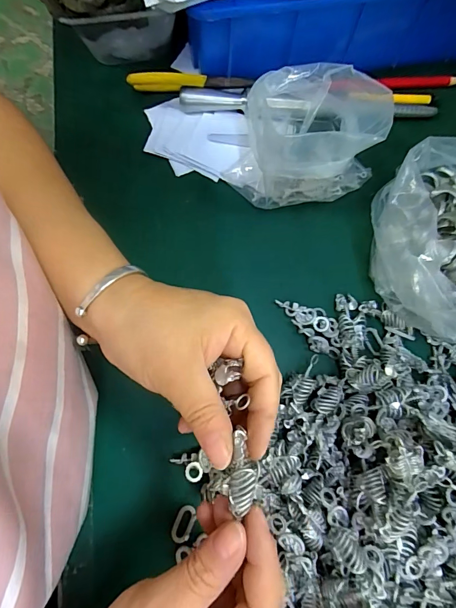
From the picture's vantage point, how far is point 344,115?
29.1 centimetres

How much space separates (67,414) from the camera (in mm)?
213

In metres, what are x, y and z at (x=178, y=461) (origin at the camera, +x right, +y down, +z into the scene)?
(-0.036, 0.115, 0.268)

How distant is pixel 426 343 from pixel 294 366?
0.361 ft

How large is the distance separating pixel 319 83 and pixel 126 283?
8.35 inches

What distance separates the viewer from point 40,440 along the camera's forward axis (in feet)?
0.637

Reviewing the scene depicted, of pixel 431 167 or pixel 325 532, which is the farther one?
pixel 431 167

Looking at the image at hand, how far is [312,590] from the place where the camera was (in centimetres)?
23.3

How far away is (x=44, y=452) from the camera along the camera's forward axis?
0.196 meters

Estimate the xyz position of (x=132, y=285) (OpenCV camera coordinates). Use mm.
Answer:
(-51, -10, 195)

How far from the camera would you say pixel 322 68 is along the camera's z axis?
0.268 meters

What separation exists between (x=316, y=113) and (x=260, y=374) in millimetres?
222

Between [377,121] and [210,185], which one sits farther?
[210,185]

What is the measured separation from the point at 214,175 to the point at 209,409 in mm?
224

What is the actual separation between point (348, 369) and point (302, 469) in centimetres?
8.0

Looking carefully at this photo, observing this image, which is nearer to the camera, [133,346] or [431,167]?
[133,346]

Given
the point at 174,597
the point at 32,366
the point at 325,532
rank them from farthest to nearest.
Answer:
the point at 325,532
the point at 32,366
the point at 174,597

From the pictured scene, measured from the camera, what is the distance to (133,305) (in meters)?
0.186

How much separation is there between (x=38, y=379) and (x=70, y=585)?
0.168 meters

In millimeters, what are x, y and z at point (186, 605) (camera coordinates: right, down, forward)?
(-18, 135, 163)

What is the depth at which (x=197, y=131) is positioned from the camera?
33.6cm

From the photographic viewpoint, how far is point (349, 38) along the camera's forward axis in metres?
0.322

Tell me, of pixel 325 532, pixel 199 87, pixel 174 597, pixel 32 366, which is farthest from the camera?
pixel 199 87
